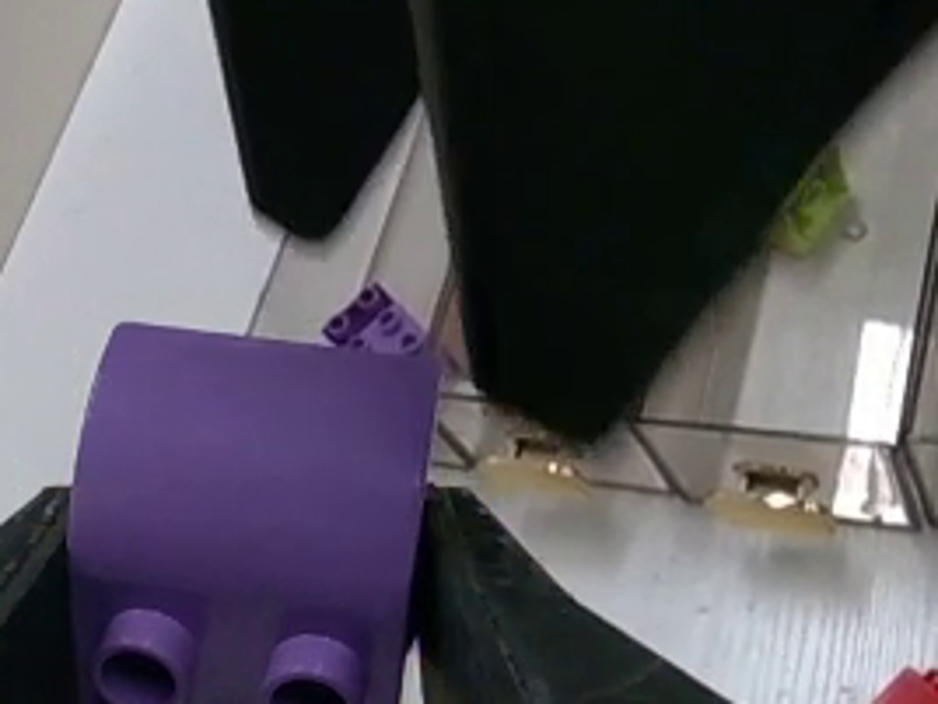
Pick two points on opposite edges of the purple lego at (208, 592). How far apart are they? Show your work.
Physical size ≈ 3.1 cm
Opposite edges: (73, 578), (407, 615)
Apparent size = √((407 - 73)² + (615 - 578)²) = 336 px
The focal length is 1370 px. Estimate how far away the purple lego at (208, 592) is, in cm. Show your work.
Distance = focal length · physical size / apparent size = 1370 · 3.1 / 336 = 12.6 cm
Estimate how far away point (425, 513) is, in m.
0.132
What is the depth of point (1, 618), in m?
0.105
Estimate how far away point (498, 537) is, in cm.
12.6
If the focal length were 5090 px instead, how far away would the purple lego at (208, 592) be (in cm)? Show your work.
Distance = focal length · physical size / apparent size = 5090 · 3.1 / 336 = 47.0 cm
